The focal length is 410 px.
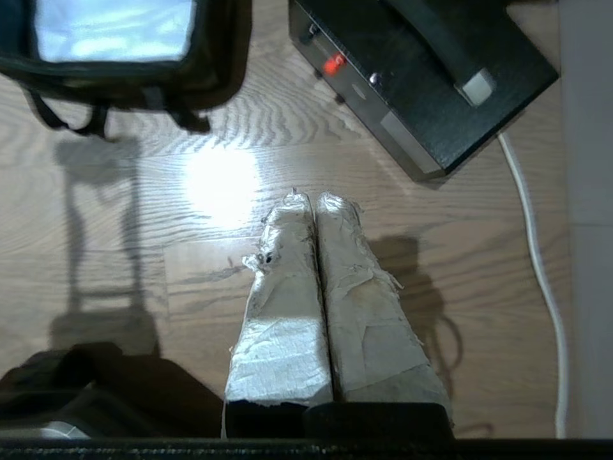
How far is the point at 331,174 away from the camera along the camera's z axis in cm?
61.6

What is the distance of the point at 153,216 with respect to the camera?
23.89 inches

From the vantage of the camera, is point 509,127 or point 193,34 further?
point 509,127

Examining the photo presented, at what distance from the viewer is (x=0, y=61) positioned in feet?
1.448

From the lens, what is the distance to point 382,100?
1.559ft

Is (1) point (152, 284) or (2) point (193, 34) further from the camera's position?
(1) point (152, 284)

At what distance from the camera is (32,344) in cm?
60.4

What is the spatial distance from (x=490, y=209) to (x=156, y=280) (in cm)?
50.9

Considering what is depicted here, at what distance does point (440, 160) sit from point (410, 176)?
0.133 m

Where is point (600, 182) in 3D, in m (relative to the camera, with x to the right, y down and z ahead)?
(0.395, -0.064, 0.578)

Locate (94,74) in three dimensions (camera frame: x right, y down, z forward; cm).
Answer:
(-24.1, -17.7, 45.0)

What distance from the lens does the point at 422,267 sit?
62.4cm

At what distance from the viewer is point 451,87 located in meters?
0.471

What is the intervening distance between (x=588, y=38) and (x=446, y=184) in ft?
0.858

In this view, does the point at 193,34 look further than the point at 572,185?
No

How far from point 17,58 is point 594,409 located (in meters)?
0.922

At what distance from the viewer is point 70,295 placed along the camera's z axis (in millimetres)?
604

